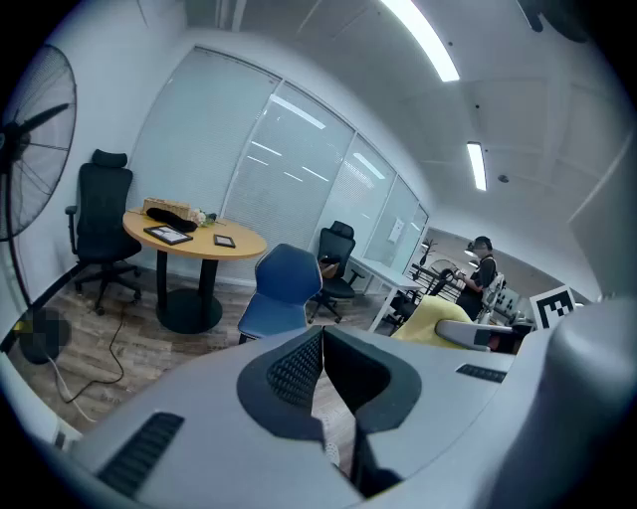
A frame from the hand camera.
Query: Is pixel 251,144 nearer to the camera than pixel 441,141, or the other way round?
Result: pixel 251,144
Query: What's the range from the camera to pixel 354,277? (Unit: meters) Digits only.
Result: 1.81
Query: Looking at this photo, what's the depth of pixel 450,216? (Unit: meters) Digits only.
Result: 3.02
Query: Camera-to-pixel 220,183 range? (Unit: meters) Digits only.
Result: 1.18
